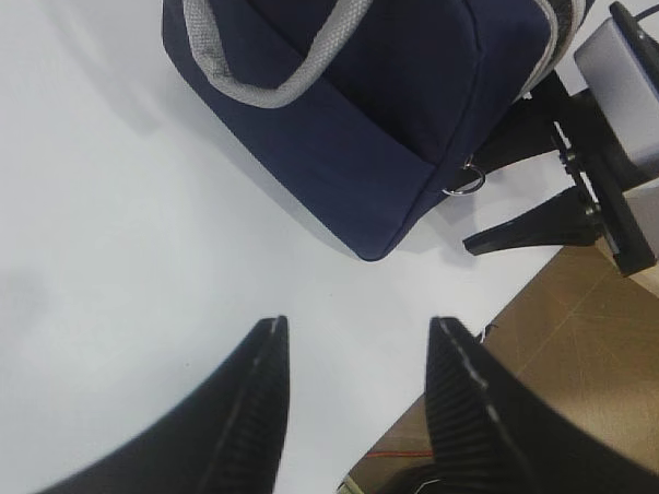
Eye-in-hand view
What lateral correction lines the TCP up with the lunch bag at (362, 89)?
0.2 centimetres to the right.
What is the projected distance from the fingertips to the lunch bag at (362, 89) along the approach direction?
Approx. 16.7 centimetres.
